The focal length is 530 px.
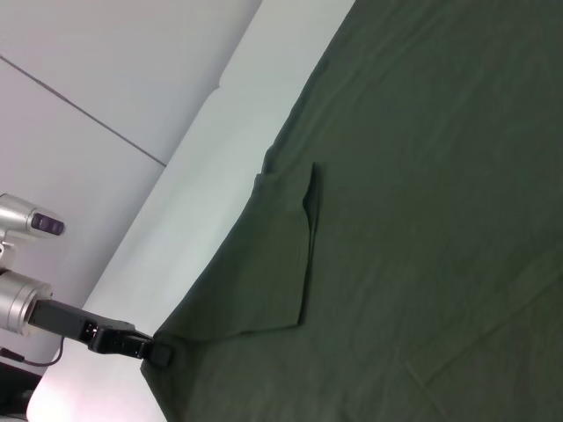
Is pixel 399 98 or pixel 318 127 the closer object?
pixel 399 98

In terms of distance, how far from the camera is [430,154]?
44.0 centimetres

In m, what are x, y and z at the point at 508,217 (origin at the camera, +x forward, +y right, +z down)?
(0.358, 0.148, 0.003)

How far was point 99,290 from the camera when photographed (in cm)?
80.5

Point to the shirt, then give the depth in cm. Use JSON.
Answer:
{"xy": [422, 220], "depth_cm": 41.1}

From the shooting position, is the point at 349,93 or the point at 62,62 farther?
the point at 62,62

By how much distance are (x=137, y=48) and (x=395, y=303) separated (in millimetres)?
634

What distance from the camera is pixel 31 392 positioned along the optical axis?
1638 mm

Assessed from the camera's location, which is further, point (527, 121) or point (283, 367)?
point (283, 367)

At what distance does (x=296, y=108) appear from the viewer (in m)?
0.635

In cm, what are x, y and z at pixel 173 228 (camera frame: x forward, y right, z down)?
(73.1, -15.5, 2.1)

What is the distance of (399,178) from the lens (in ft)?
1.483

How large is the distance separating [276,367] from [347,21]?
428mm

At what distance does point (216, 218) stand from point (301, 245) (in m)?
0.185

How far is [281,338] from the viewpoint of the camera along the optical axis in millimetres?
460

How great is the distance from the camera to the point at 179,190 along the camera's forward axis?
785 mm

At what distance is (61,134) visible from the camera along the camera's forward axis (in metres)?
0.798

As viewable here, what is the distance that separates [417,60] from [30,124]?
0.557 meters
